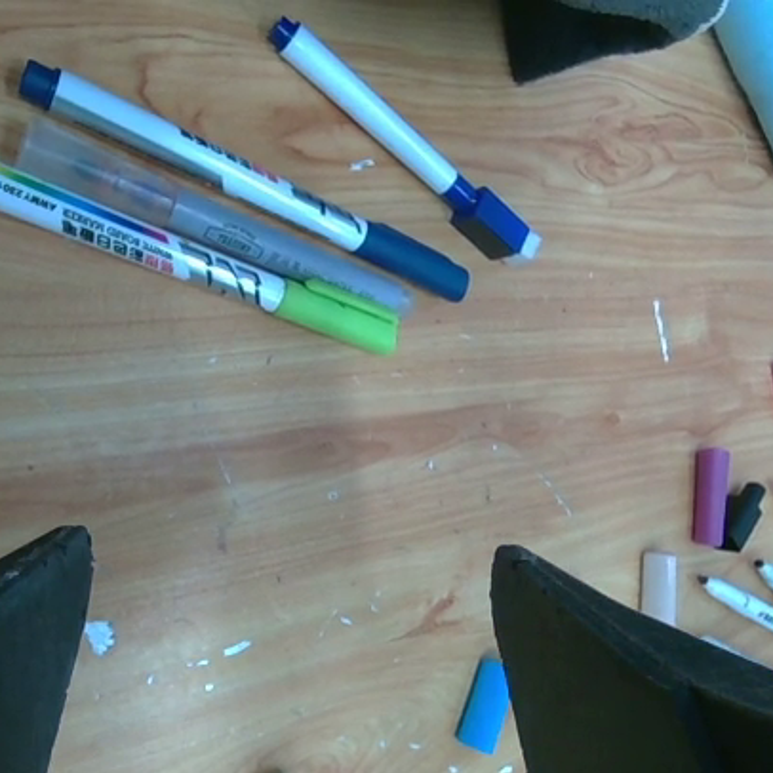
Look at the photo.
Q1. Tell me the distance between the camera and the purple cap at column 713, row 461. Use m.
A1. Approximately 0.314 metres.

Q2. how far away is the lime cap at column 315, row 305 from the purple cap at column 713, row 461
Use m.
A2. Approximately 0.205 metres.

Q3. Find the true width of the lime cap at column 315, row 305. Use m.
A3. Approximately 0.014 metres.

